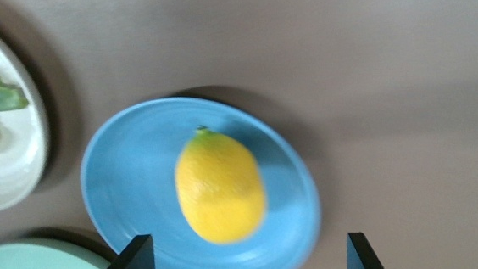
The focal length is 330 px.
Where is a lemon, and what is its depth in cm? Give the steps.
Location: (221, 193)
Edge pixels: (201, 127), (235, 241)
Size in the image = sqrt((235 - 201)**2 + (241 - 127)**2) = 119 px
True size ~ 8.7 cm
Distance from the camera = focal length * true size / size in the image = 330 * 8.7 / 119 = 24.1 cm
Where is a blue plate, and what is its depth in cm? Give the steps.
Location: (132, 153)
Edge pixels: (102, 126), (301, 264)
Size in the image = sqrt((301 - 102)**2 + (264 - 126)**2) = 242 px
True size ~ 20.6 cm
Distance from the camera = focal length * true size / size in the image = 330 * 20.6 / 242 = 28.1 cm
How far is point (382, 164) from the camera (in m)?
0.275
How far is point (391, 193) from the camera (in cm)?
28.5
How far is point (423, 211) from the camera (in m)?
0.288
